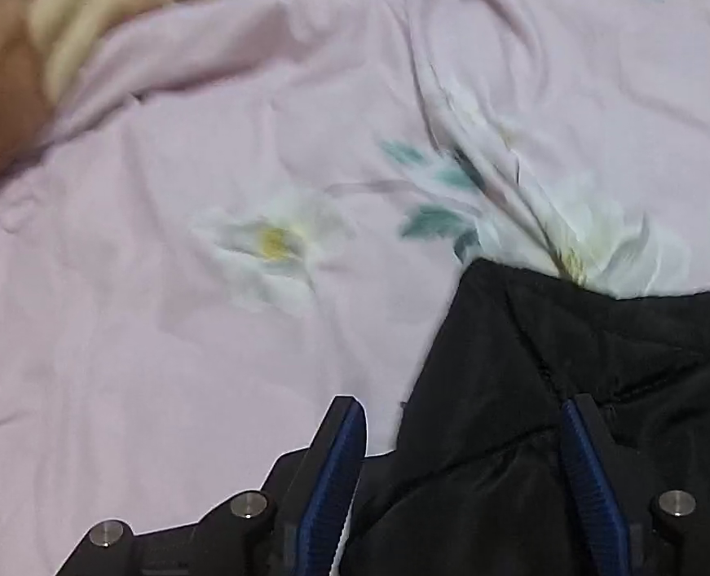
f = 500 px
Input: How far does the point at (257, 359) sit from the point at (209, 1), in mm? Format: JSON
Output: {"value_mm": 390}
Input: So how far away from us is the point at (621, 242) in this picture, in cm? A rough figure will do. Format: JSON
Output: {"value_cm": 26}
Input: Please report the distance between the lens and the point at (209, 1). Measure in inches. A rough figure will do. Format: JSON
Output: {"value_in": 18}
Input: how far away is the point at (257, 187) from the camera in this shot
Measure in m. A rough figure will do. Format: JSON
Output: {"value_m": 0.35}
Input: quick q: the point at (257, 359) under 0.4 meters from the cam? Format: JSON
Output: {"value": true}
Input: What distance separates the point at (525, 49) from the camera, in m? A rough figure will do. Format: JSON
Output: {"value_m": 0.37}
